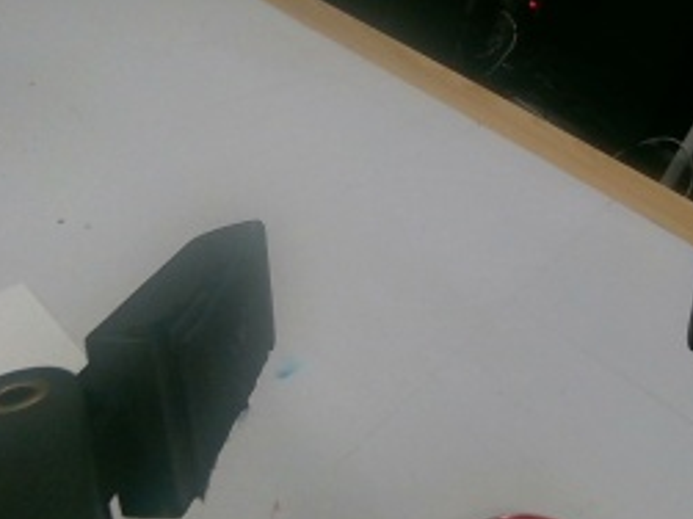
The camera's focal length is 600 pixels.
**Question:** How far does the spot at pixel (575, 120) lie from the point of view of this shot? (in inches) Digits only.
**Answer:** 68.0

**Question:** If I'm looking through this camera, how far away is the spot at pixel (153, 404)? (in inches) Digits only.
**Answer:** 2.8

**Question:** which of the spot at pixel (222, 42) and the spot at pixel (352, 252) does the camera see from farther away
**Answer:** spot at pixel (222, 42)

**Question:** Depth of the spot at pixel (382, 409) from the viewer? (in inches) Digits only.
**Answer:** 10.0

